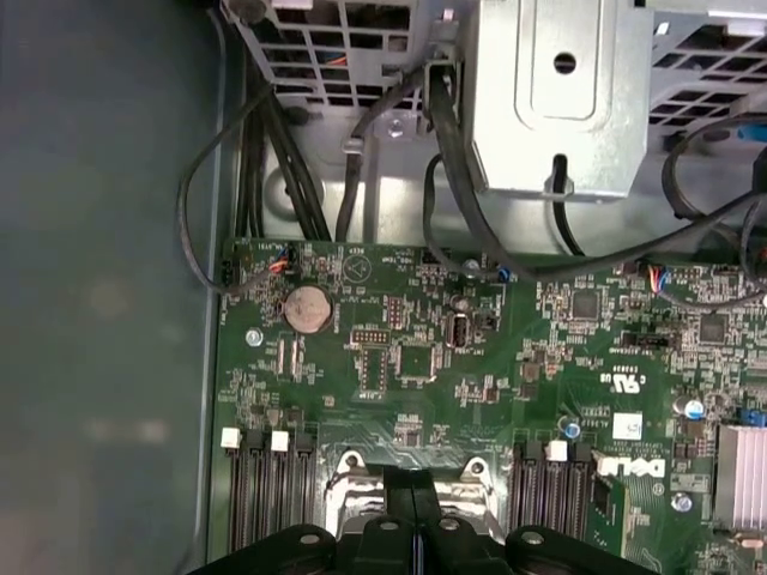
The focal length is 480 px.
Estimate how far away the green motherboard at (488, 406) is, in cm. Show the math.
True span ≈ 23.4 cm
Endpoints: (215, 398), (737, 415)
Span in the image = √((737 − 215)² + (415 − 398)²) = 522 px
Depth = focal length × true span ÷ span in the image = 480 × 23.4 ÷ 522 = 21.5 cm
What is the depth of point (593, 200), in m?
0.136
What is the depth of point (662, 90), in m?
0.181
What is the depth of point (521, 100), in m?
0.129
